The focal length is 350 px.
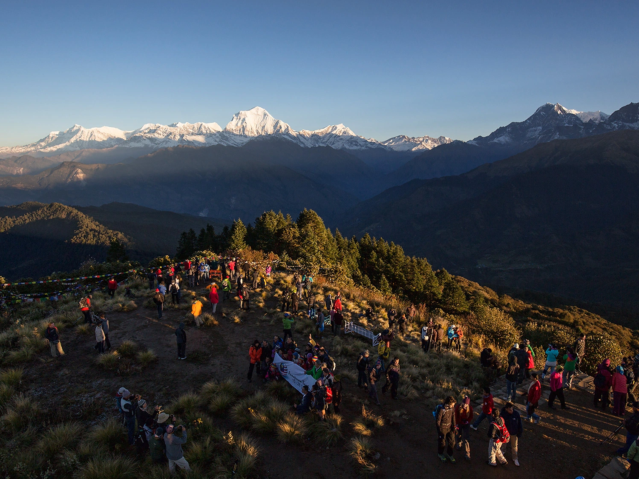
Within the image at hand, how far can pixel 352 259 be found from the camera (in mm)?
49082

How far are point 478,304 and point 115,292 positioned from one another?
40300 mm

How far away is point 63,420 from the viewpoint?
1030 centimetres

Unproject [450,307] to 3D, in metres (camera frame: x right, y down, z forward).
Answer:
(16.38, 8.66, 44.45)

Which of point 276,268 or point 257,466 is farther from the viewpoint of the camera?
point 276,268

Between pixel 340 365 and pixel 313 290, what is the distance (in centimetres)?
893

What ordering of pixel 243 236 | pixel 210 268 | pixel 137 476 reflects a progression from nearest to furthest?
1. pixel 137 476
2. pixel 210 268
3. pixel 243 236

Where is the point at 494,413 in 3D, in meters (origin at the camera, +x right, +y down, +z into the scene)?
(4.81, 4.84, 9.77)

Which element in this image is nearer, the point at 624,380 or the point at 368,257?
the point at 624,380

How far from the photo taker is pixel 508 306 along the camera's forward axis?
187 ft

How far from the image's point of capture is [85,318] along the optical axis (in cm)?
1700

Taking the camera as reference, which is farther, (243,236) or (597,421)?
(243,236)

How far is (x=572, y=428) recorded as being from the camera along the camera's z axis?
11272mm

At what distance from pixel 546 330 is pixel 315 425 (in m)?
24.3

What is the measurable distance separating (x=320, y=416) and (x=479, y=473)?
14.5 feet

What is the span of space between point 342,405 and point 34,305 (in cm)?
1934

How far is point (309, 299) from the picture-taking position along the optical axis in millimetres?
19046

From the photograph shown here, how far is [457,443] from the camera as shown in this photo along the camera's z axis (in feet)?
32.2

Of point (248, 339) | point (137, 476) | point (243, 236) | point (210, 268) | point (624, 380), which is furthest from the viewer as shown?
point (243, 236)

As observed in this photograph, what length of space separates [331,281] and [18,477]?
21709 millimetres

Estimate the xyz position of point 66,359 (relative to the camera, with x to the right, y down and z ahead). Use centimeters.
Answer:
(-993, 477, 1382)

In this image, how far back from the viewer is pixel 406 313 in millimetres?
21236

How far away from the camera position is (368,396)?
40.9 feet
